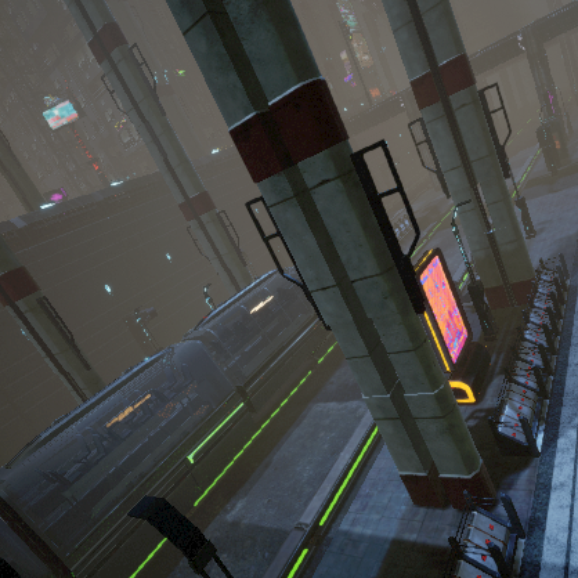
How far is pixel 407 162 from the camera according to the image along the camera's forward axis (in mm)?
76961

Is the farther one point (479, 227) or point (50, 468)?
point (50, 468)

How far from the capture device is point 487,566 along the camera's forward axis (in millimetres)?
8354

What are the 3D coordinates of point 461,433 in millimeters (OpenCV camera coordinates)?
(3930, 3284, 9469)

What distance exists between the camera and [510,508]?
8672 mm

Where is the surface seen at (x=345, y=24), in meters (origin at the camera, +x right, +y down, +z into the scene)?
(7.00, -31.23, 53.34)

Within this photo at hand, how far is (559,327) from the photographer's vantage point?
1526 centimetres

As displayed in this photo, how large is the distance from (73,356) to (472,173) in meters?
17.8

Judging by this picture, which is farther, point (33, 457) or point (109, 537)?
point (33, 457)

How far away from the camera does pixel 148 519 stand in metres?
6.44

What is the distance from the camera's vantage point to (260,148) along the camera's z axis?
28.8 ft

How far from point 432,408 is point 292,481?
30.2 ft

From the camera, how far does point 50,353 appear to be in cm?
1983

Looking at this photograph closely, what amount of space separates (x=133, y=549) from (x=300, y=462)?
6.33 meters

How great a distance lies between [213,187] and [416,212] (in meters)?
21.2

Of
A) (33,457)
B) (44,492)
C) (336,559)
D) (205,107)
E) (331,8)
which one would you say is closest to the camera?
(336,559)

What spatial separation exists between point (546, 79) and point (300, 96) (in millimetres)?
45687

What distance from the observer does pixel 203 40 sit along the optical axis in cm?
847

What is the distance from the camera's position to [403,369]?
9397 mm

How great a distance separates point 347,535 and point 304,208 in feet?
28.7

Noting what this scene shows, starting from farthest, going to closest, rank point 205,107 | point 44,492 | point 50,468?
point 205,107 > point 50,468 > point 44,492

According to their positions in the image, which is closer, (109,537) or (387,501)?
(387,501)

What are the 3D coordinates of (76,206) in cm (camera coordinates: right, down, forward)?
(-1523, -594, 3524)
